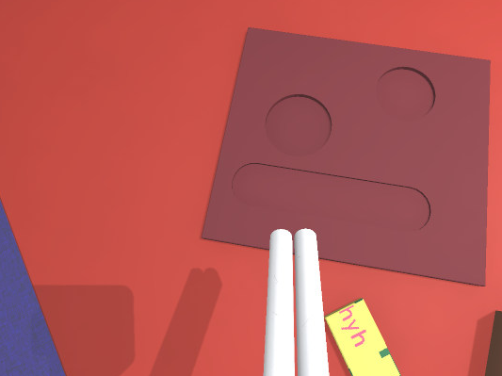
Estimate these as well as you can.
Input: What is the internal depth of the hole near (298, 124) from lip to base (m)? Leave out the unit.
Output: 0.005
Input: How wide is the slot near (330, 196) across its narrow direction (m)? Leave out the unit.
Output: 0.034
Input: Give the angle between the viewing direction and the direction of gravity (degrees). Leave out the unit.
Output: 13
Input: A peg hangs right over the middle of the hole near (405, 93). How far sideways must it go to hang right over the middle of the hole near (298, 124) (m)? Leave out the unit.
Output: 0.092
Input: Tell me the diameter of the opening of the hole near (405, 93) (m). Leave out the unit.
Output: 0.049
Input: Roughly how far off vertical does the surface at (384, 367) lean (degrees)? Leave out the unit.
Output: 90
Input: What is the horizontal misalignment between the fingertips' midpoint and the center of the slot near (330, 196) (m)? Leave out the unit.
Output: 0.057
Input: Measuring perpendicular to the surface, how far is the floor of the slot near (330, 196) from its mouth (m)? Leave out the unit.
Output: 0.003
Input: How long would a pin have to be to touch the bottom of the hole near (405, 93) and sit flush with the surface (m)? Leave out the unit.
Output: 0.005
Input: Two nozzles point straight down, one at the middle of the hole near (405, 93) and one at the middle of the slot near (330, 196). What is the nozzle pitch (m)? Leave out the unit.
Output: 0.107
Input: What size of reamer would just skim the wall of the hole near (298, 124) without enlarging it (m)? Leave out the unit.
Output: 0.054
